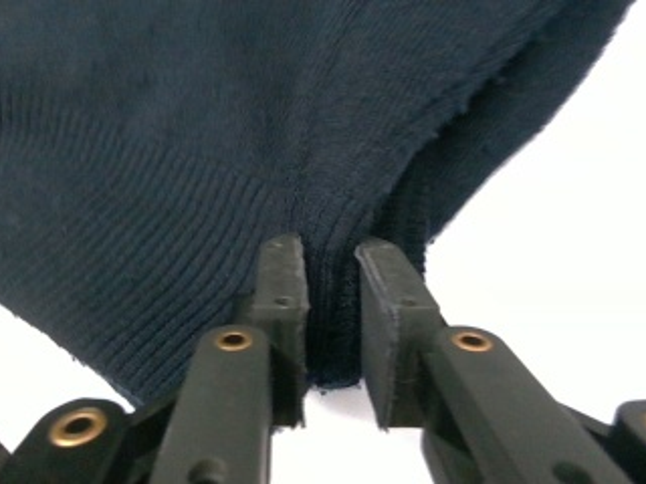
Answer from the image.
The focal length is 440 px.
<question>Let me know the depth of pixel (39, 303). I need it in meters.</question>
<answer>0.134 m</answer>
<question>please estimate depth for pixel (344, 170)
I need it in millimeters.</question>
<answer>113 mm</answer>
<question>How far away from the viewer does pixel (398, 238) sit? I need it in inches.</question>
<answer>4.4 in</answer>
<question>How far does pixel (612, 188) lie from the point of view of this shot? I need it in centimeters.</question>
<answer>13.2 cm</answer>
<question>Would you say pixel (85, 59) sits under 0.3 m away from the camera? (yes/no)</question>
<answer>yes</answer>
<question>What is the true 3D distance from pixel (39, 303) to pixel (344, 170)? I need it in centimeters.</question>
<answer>10.6 cm</answer>
